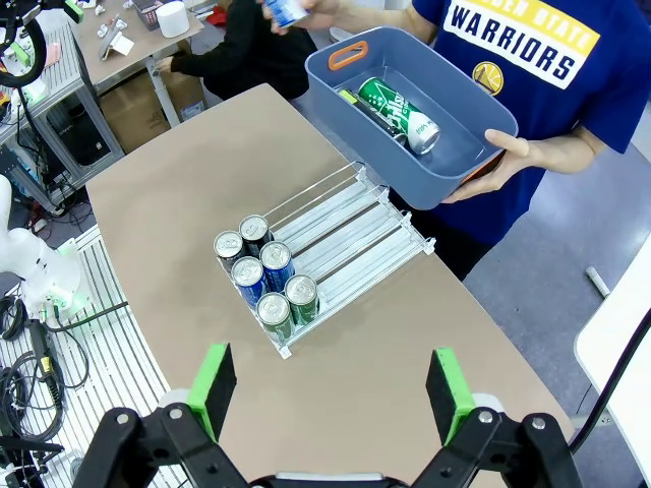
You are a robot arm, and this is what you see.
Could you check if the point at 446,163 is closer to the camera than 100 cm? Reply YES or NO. YES
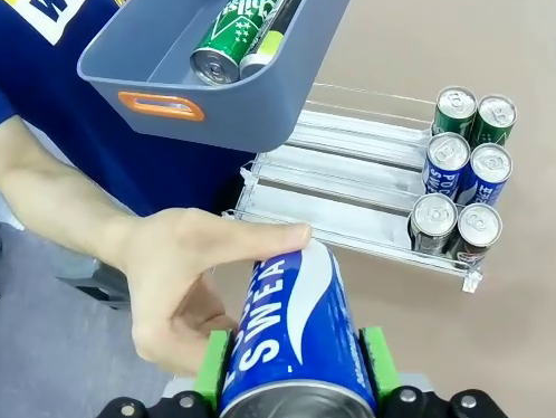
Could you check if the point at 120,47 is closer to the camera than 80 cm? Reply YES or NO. YES
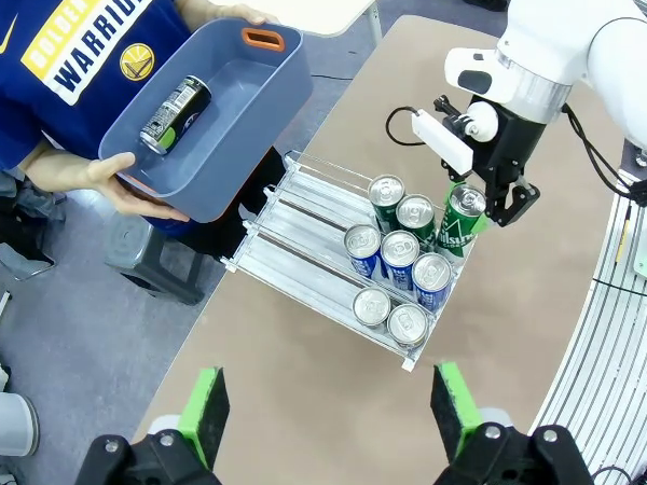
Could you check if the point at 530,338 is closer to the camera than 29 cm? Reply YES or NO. NO
